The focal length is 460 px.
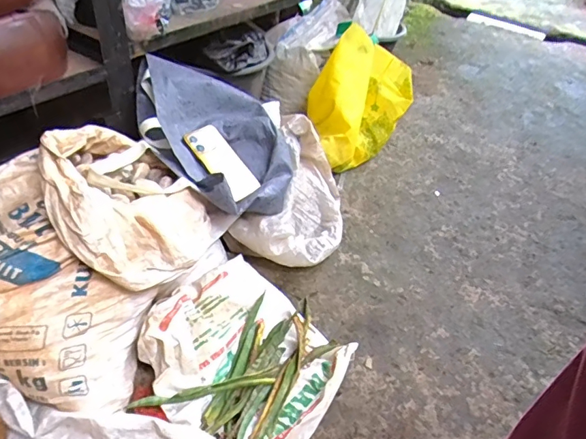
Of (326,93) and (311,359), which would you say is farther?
(326,93)

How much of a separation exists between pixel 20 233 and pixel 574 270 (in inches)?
40.18

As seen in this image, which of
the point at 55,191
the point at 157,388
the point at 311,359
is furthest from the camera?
the point at 311,359

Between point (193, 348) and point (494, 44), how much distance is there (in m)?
1.595

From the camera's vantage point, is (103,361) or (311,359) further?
(311,359)

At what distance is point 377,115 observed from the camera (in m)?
1.136

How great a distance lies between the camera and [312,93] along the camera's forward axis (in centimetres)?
117.6

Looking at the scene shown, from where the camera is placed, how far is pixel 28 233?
24.57 inches

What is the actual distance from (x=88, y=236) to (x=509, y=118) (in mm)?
1209

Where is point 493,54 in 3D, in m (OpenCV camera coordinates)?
(0.727, -0.598, 1.653)

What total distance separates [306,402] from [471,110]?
105.5cm

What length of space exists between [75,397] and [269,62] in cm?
88.7

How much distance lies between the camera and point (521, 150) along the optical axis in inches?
48.73

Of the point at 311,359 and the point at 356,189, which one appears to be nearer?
the point at 311,359

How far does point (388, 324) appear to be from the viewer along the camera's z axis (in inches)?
32.74

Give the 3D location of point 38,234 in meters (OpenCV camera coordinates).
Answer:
(-0.349, 0.020, 0.626)

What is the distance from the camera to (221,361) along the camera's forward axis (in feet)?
2.382

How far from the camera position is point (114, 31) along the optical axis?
0.811m

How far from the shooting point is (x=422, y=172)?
116.1 centimetres

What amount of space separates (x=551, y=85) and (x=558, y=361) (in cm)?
102.0

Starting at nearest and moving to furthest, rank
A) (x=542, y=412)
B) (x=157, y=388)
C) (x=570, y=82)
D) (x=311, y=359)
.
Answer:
(x=542, y=412) → (x=157, y=388) → (x=311, y=359) → (x=570, y=82)

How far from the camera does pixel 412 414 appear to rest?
0.717 metres

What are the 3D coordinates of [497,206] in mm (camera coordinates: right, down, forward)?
(492, -32, 1097)
